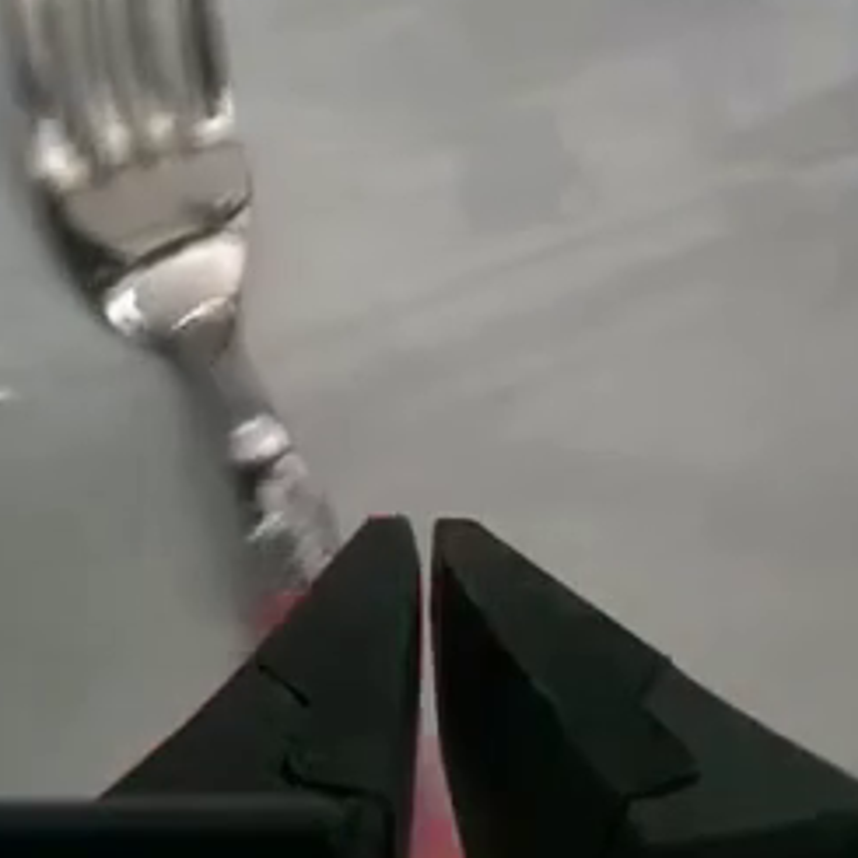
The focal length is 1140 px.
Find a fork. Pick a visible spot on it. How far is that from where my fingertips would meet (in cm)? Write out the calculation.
Where the fingertips would meet: at (427, 567), depth ≈ 11.0 cm
Fork: at (138, 159), depth ≈ 13.0 cm
Ahead = object depth - fingertip depth = 13.0 - 11.0 = 2.0 cm
Right of the fingertips ≈ -3.1 cm
Down from the fingertips ≈ -4.3 cm
Total distance = √(ahead² + right² + down²) = √(2.0² + (-3.1)² + (-4.3)²) = 5.7 cm
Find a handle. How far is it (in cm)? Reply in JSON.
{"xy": [292, 530], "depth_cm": 14.0}
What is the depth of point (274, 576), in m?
0.141
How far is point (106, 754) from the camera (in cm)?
13.5
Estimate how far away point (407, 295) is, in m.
0.147
